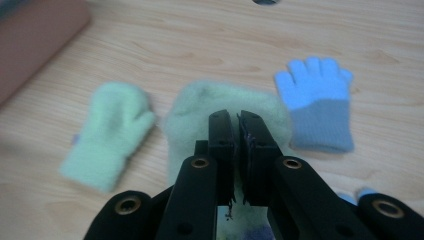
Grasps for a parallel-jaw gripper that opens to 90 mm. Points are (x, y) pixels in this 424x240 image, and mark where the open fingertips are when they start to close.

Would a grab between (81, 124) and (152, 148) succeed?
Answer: Yes

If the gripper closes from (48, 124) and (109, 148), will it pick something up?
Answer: No

